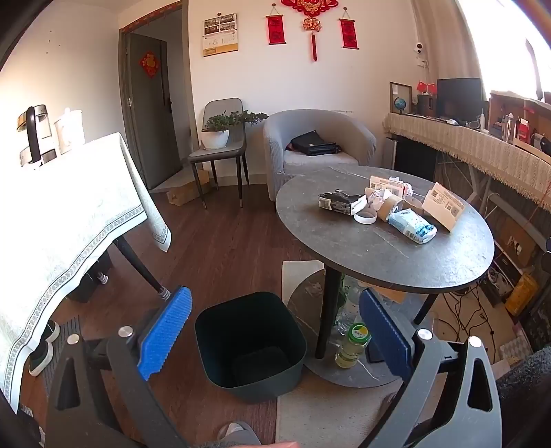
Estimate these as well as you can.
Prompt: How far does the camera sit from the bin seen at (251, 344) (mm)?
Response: Roughly 609 mm.

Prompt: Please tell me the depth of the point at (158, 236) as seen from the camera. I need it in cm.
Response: Looks like 64.2 cm.

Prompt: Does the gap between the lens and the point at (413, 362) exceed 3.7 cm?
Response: yes

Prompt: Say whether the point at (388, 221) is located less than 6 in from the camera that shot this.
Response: no

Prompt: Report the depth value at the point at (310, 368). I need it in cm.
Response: Somewhere near 45.8 cm.

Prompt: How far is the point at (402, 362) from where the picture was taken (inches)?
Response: Depth: 2.3 in.

